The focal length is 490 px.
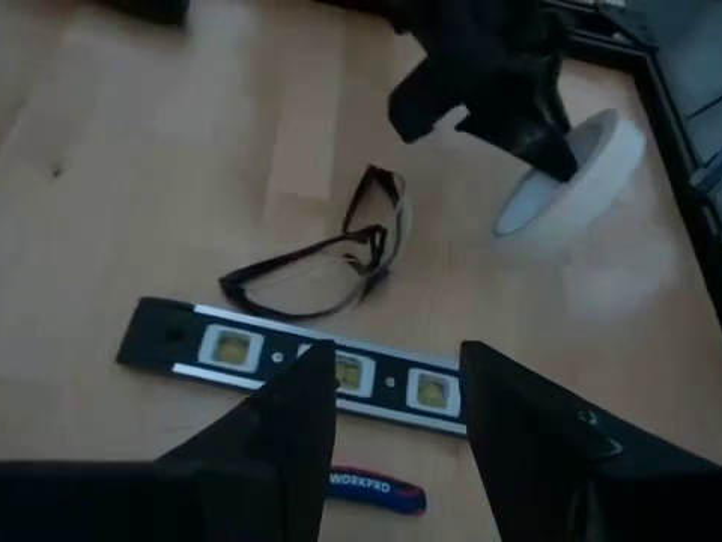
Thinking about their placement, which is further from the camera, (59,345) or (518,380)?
(59,345)

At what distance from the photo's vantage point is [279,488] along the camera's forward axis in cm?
5.7

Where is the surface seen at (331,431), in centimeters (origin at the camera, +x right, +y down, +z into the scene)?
(-0.6, 3.1, 9.4)

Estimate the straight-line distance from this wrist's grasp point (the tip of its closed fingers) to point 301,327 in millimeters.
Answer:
177

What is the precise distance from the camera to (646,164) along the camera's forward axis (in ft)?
1.448

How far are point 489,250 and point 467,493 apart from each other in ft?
0.539

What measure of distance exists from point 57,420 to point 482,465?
231mm

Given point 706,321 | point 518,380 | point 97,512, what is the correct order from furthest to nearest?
point 706,321, point 518,380, point 97,512

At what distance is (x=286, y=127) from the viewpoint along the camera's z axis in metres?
0.370

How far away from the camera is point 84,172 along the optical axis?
0.312 m

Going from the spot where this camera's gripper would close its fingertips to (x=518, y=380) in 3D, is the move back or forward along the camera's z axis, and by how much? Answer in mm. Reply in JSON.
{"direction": "back", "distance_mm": 25}

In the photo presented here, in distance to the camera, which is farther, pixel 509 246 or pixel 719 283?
pixel 719 283

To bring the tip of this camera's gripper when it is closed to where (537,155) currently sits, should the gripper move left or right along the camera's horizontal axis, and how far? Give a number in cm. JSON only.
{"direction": "right", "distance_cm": 10.0}

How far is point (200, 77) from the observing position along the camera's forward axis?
0.375m

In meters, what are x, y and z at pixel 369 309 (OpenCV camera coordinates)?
(0.005, 0.024, 0.309)

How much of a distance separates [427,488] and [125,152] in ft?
0.930

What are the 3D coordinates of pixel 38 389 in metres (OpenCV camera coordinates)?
(-0.164, 0.060, 0.244)

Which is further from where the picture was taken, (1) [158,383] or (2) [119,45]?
(2) [119,45]

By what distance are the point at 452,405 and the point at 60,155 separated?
0.292 metres

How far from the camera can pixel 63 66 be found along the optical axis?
35.1cm

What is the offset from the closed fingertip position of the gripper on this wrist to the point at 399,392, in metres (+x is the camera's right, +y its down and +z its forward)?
(0.013, 0.048, 0.164)

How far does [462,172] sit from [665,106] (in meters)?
0.230

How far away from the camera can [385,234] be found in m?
0.339

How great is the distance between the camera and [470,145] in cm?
40.4

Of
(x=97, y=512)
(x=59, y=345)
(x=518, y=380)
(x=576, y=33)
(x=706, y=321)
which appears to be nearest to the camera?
(x=97, y=512)

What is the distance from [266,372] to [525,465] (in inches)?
8.07

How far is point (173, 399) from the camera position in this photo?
0.257 meters
